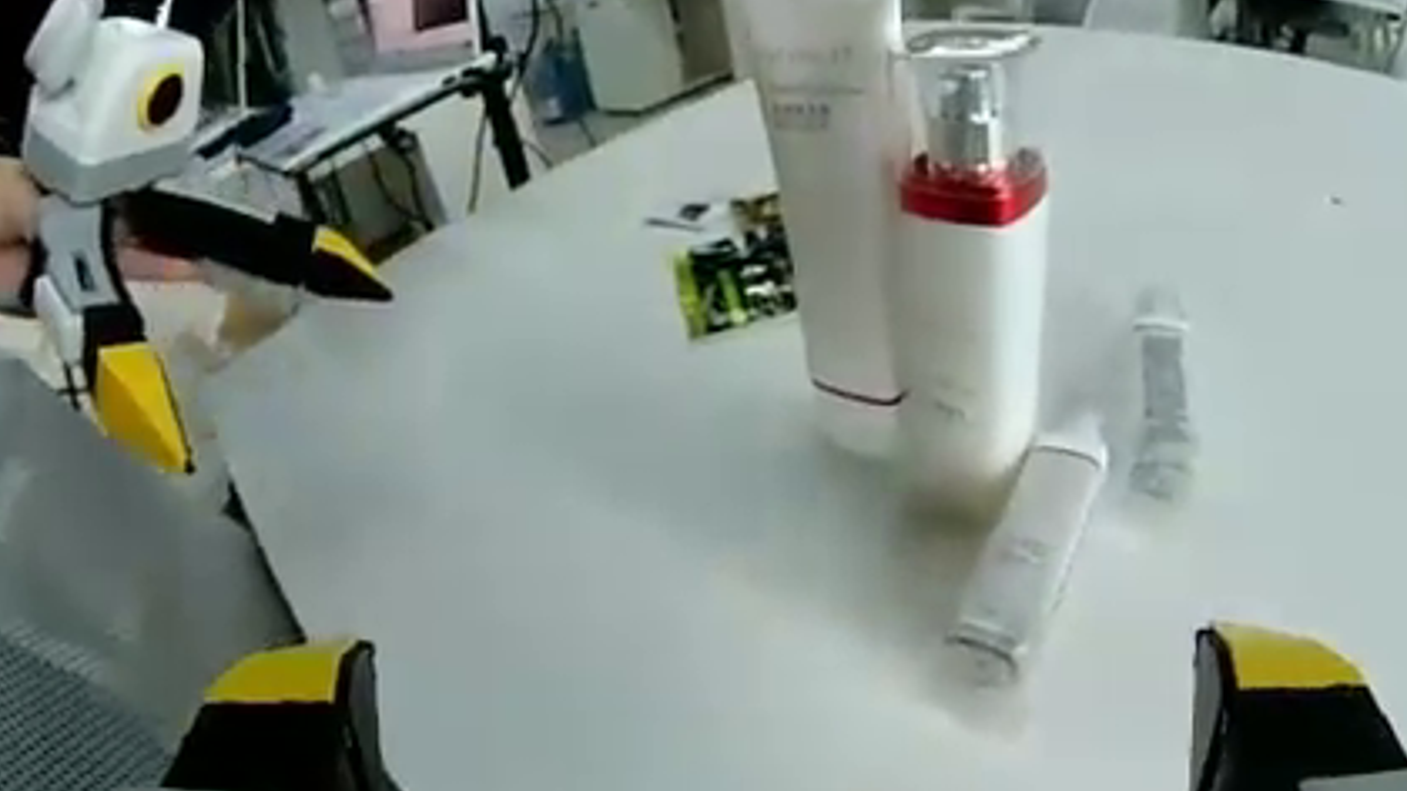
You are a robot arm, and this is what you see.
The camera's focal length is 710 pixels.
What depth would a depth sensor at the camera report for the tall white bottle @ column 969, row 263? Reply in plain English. The tall white bottle @ column 969, row 263 lies at roughly 19.6 cm from the camera.
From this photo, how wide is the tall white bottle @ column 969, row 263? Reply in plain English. From the image, the width of the tall white bottle @ column 969, row 263 is estimated at 4.5 cm.
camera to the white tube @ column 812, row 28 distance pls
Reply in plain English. The white tube @ column 812, row 28 lies at roughly 20.6 cm from the camera.
